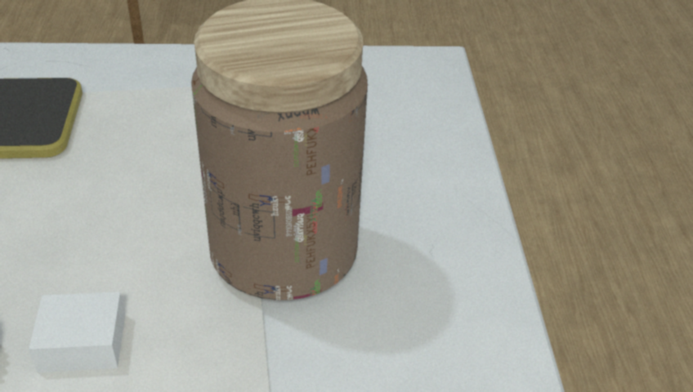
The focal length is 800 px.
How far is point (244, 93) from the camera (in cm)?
28.6
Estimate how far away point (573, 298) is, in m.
1.617
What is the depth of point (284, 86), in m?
0.282
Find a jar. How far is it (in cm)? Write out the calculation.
Pixel: (280, 144)
Edge pixels: (198, 150), (363, 150)
Span in pixels = 363 - 198 = 165 px
Actual span ~ 6.6 cm
Distance from the camera = focal length * actual span / span in pixels = 800 * 6.6 / 165 = 32.0 cm
